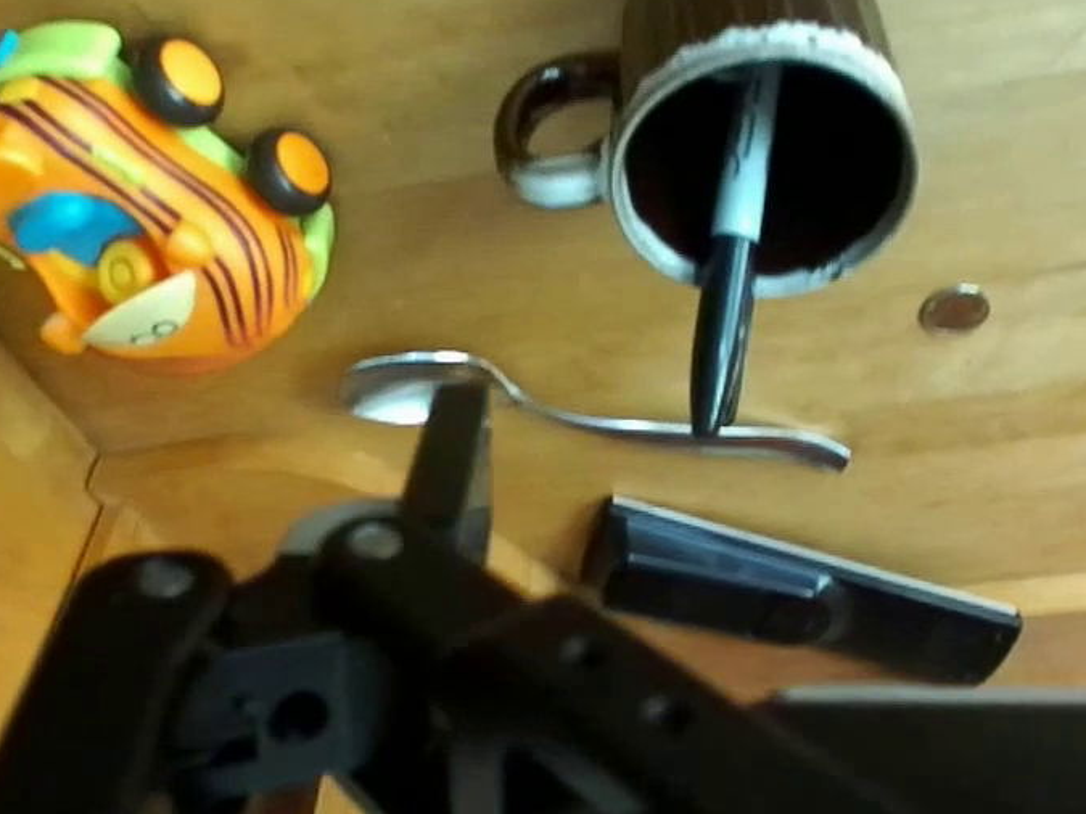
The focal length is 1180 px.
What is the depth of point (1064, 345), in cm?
43.2
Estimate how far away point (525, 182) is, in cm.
29.3
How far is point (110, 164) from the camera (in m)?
0.313
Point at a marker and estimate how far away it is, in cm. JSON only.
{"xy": [744, 179], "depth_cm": 28.3}
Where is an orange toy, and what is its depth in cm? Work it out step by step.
Pixel: (226, 235)
Edge pixels: (46, 296), (222, 83)
Span in the image = √((222 − 46)² + (296 − 83)²) = 276 px
True span ≈ 7.7 cm
Distance from the camera = focal length × true span ÷ span in the image = 1180 × 7.7 ÷ 276 = 32.9 cm
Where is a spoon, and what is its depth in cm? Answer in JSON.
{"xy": [602, 423], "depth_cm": 46.6}
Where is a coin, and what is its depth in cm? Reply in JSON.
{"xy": [954, 308], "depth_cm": 42.1}
